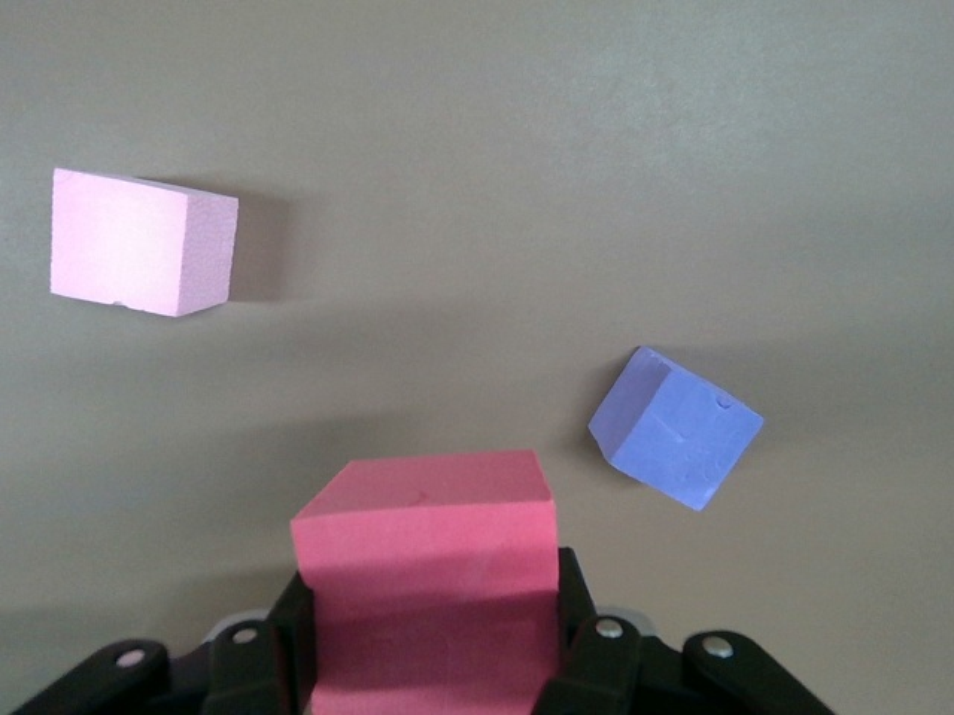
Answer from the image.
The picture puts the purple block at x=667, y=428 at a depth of 29.8 cm.
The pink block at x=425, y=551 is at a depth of 12.9 cm.
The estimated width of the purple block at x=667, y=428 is 7.6 cm.
